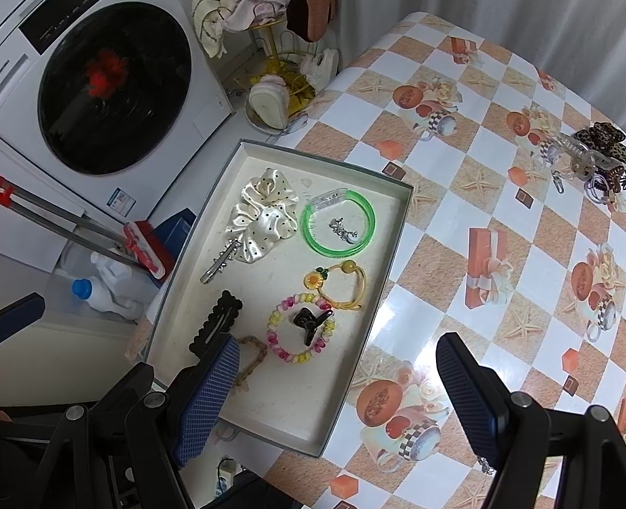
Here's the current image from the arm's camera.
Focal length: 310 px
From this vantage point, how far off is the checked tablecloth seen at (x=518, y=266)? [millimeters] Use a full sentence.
The distance between the lens and the checked tablecloth seen at (x=518, y=266) is 295 mm.

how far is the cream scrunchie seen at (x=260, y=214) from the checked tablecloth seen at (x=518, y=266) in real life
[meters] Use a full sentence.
Going straight from the checked tablecloth seen at (x=518, y=266) to the cream scrunchie seen at (x=260, y=214) covers 0.297 m.

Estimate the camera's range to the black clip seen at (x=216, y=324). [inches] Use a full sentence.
The camera is separated from the black clip seen at (x=216, y=324) by 12.2 in.

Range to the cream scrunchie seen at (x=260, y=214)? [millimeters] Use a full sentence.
The cream scrunchie seen at (x=260, y=214) appears at a camera distance of 317 mm.

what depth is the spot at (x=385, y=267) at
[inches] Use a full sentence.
The distance from the camera to the spot at (x=385, y=267) is 11.8 in.

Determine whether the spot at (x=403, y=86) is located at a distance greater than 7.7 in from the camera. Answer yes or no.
Yes

